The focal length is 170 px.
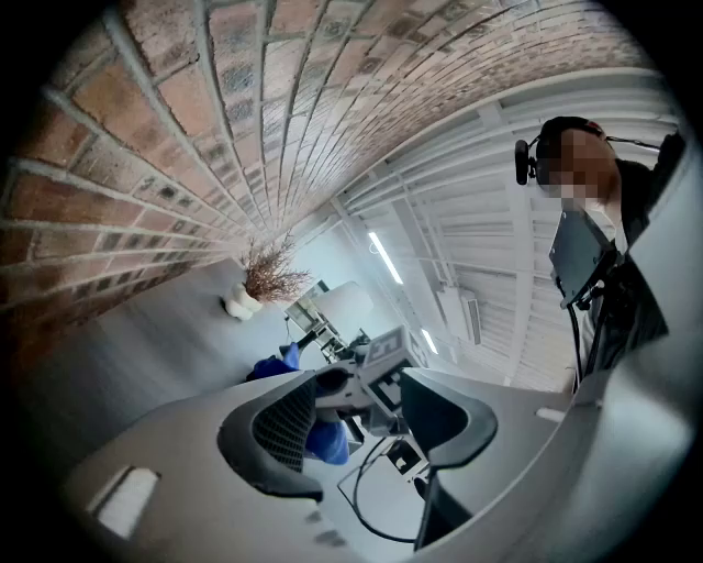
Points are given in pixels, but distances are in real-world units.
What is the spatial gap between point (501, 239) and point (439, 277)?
3.787ft

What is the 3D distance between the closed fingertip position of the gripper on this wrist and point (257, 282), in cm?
41.4

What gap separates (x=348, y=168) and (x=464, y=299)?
252.7 centimetres

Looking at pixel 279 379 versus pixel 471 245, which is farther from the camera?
pixel 471 245

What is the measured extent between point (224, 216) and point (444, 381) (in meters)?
0.727

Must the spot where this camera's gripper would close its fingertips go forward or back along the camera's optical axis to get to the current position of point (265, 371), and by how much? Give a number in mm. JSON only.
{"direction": "forward", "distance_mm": 82}

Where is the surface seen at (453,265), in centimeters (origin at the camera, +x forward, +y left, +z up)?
(247.1, -158.6, 29.1)

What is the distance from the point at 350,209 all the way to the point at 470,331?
3320 mm

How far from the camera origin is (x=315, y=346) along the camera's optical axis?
104.0 cm

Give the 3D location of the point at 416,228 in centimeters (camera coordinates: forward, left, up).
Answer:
(254.5, -100.0, 90.1)

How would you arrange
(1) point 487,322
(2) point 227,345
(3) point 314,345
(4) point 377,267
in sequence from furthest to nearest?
(4) point 377,267, (1) point 487,322, (3) point 314,345, (2) point 227,345

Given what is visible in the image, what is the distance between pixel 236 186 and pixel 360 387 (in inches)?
22.17

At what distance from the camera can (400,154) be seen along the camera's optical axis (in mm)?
1854

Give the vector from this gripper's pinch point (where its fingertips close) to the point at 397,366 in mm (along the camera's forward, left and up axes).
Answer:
(52, -36, -34)

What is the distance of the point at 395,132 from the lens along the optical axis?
0.782 metres

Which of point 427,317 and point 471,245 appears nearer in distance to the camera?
point 471,245

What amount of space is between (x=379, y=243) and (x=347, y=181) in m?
1.164

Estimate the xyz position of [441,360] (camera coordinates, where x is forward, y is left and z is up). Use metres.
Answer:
(4.218, -2.451, -2.201)

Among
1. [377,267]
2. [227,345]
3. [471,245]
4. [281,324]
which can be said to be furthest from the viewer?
[377,267]

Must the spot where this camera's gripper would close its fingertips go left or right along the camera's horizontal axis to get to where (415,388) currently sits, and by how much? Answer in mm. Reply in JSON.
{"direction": "right", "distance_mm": 29}

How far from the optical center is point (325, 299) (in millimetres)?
565

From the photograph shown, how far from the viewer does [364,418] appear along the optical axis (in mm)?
180

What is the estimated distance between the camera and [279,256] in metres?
0.441

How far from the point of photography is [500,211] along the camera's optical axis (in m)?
1.404

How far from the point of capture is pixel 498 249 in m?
1.701

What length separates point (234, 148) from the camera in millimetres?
231

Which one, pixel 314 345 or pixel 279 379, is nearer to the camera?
pixel 279 379
